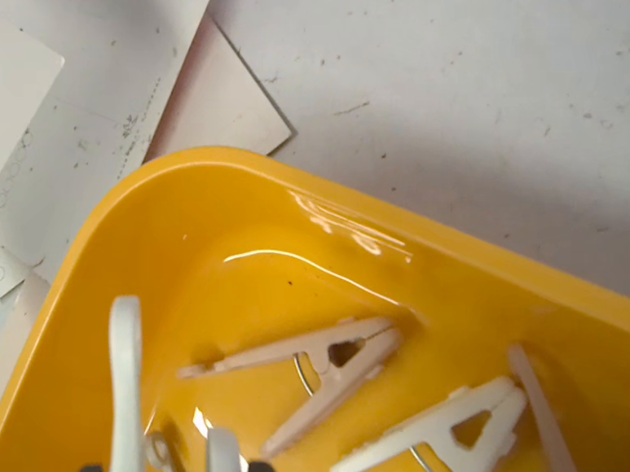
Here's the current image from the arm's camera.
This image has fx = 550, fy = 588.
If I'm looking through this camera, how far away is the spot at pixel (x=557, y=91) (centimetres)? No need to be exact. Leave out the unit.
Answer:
20
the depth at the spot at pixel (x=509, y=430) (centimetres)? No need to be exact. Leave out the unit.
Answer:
17
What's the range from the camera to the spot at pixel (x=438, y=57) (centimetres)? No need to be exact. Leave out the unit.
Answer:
21
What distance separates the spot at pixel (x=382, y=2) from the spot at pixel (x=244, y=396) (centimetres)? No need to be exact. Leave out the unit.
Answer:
15
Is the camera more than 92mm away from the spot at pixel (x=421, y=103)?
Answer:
Yes
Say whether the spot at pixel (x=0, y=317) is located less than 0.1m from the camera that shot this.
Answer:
No
